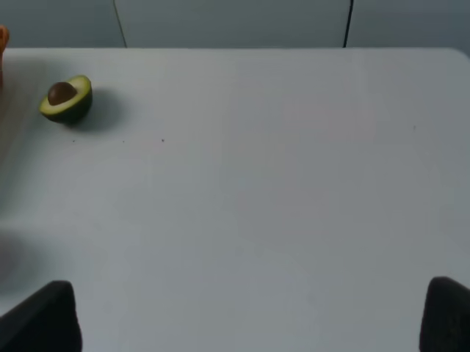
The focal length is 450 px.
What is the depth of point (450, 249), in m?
0.46
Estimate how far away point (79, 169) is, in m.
0.52
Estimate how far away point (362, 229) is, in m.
0.47
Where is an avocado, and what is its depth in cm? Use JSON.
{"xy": [65, 100], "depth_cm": 54.7}
